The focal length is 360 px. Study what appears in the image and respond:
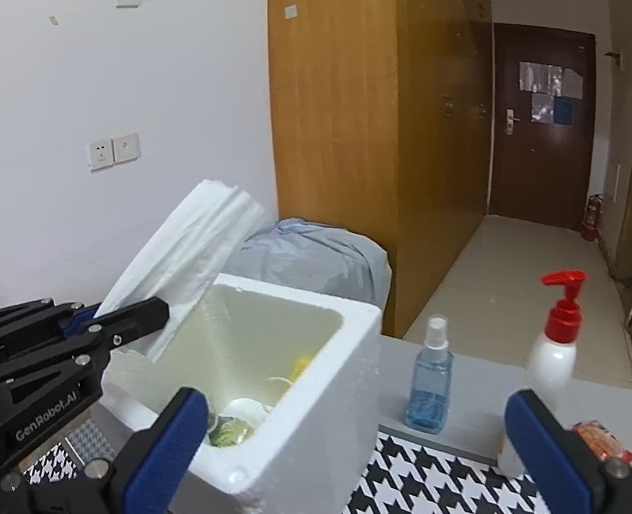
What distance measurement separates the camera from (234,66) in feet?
4.188

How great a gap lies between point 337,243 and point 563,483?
135.2 centimetres

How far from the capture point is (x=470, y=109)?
223.5 cm

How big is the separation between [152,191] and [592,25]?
3813 millimetres

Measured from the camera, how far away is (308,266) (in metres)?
1.291

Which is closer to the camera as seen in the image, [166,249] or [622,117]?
[166,249]

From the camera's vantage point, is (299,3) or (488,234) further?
(488,234)

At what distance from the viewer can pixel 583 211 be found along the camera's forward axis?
283.9 centimetres

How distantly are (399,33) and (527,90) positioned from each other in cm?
252.9

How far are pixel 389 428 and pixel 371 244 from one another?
108.9cm

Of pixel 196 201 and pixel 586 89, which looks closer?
pixel 196 201

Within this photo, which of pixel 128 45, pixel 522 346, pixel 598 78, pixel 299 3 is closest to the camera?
pixel 128 45

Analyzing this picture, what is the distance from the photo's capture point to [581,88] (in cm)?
245.0

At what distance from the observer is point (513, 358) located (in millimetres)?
1452

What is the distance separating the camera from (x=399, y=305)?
155.2 cm

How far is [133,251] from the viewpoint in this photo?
1093 mm

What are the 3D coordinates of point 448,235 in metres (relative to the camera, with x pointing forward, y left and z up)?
(2.141, -0.819, 0.143)

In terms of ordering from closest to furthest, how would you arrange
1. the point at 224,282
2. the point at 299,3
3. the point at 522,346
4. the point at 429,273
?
the point at 224,282 < the point at 299,3 < the point at 522,346 < the point at 429,273

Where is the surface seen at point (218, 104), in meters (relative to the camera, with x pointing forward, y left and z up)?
(1.267, 0.381, 0.587)

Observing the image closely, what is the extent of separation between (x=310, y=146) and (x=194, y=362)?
1286mm

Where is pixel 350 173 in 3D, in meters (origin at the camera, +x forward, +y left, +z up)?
(1.412, -0.132, 0.333)

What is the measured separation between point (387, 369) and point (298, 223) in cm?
121.6

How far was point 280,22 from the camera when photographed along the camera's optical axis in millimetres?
1313
